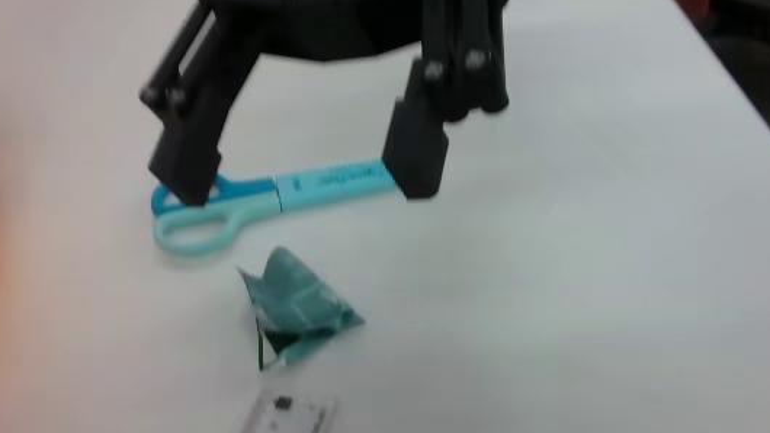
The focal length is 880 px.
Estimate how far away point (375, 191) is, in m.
0.383
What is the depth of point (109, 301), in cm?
35.1
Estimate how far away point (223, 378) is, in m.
0.321
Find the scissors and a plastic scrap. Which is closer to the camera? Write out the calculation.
Scissors: at (272, 192), depth ≈ 37.9 cm
Plastic scrap: at (297, 316), depth ≈ 32.9 cm
Depths: 32.9 < 37.9
Closer: plastic scrap
